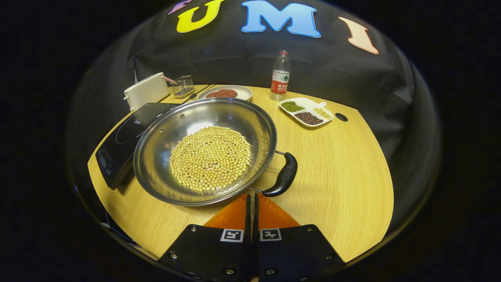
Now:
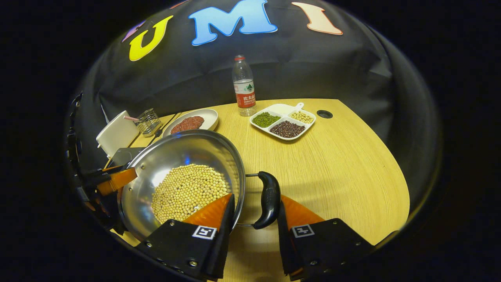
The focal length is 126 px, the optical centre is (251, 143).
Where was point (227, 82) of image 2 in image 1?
[266, 69]
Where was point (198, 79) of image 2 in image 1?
[239, 60]
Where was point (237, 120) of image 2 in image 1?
[267, 101]
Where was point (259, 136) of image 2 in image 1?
[284, 117]
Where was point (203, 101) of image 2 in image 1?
[237, 80]
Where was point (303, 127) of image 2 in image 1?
[321, 121]
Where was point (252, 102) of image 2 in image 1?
[284, 90]
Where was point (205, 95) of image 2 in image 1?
[241, 75]
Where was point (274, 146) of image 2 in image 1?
[296, 128]
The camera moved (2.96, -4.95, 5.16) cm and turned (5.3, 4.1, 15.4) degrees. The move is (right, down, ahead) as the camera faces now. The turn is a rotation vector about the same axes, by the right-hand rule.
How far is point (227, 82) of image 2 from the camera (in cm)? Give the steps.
Match in image 1: (266, 69)
Lens distortion: too large to triangulate
Estimated depth ≈ 44.8 cm
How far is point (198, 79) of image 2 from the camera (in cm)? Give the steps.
Match in image 1: (239, 60)
Lens distortion: too large to triangulate
Estimated depth ≈ 43.5 cm
